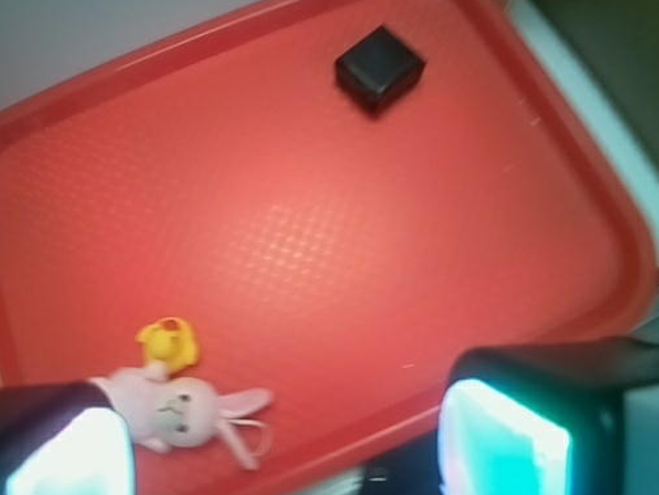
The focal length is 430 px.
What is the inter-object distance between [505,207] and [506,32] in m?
0.13

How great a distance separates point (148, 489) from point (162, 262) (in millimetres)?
134

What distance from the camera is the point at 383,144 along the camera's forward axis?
29.4 cm

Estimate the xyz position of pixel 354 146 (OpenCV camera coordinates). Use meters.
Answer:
(0.017, -0.068, 0.293)

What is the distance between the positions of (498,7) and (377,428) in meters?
0.30

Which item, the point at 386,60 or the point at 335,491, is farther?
the point at 386,60

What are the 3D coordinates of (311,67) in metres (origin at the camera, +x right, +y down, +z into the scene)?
(-0.012, -0.128, 0.308)

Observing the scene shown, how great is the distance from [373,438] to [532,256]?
0.490ft

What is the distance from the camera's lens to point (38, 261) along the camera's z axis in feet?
0.87

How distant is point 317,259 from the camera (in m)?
0.27

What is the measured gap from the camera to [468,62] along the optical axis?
1.029 feet

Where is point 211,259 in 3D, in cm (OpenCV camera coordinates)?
(-7.5, 0.8, 26.9)

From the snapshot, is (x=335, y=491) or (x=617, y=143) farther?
(x=617, y=143)

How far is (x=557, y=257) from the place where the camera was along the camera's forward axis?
0.912 ft

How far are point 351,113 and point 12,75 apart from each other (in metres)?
0.24

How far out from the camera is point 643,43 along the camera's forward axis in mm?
276

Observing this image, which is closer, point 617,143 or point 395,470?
point 395,470

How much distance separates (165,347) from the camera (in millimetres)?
231

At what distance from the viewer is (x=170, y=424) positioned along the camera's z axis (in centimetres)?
21.6

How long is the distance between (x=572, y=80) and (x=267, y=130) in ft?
0.73

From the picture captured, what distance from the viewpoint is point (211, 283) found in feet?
0.87
